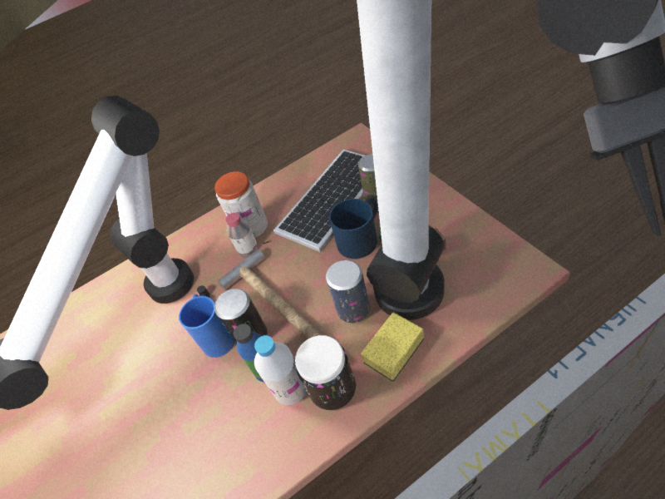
Please identify which of pixel (255, 437) and the hammer at pixel (267, 293) is nearest the camera.
Answer:
Pixel (255, 437).
Please identify which of pixel (357, 89) and the mug at pixel (208, 333) is nearest the camera.
Answer:
The mug at pixel (208, 333).
Please identify which of pixel (414, 125) and the can at pixel (238, 312) is nearest the camera.
Answer:
Pixel (414, 125).
Please identify which of pixel (518, 475) and pixel (484, 89) is nearest the camera.
Answer:
Pixel (518, 475).
Please identify which of pixel (395, 124) and pixel (156, 290) is nearest the camera.
Answer:
Pixel (395, 124).
distance the mug at pixel (208, 333) and the hammer at pixel (267, 293)
Roughly is fine.
Answer:
16 centimeters.
Roughly how far is pixel (484, 89) from the can at pixel (238, 312) in the actual scene? Roughly is fine.
Answer:
216 centimeters.
